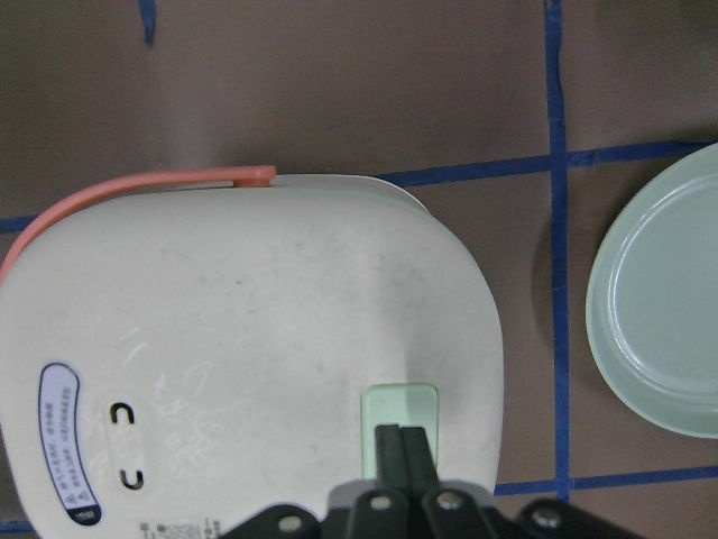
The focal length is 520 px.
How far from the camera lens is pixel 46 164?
33.6cm

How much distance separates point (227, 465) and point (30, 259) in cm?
9.5

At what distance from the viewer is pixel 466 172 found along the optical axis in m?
0.331

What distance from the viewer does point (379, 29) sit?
0.312 m

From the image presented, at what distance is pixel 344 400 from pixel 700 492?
35.5cm

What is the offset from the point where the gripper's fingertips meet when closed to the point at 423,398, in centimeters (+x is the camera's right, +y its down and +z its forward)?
(0.8, -1.6, 1.2)

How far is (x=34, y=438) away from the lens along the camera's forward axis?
0.178m

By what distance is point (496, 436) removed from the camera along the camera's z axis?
0.606 feet

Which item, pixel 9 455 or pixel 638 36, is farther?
pixel 638 36

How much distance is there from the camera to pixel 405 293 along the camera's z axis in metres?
0.166

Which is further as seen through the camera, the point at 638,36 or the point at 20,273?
the point at 638,36

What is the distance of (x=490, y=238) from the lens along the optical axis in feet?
1.120

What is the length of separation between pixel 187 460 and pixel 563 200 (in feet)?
0.880

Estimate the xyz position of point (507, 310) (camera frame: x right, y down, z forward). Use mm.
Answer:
(97, 30, 353)

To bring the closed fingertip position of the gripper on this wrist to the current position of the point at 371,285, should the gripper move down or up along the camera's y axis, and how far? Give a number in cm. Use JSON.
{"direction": "up", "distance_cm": 5.4}

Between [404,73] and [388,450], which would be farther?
[404,73]

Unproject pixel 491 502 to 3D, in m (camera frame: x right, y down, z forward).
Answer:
(0.035, 0.065, 0.143)

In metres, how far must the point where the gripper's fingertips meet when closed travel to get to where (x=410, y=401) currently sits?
0.020

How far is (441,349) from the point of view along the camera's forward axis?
0.170 meters

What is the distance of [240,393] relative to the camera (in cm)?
17.1

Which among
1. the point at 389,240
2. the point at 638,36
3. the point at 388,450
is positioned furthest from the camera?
the point at 638,36

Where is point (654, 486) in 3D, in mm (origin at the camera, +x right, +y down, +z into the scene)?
(215, 164, 383)

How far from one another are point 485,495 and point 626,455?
0.285 m

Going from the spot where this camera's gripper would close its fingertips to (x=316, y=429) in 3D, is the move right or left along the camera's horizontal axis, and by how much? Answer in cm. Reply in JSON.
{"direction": "left", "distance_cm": 2.7}

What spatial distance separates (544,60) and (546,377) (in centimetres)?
21.1

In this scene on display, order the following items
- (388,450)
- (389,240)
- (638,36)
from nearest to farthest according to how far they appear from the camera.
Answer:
(388,450)
(389,240)
(638,36)

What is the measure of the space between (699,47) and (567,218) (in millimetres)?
125
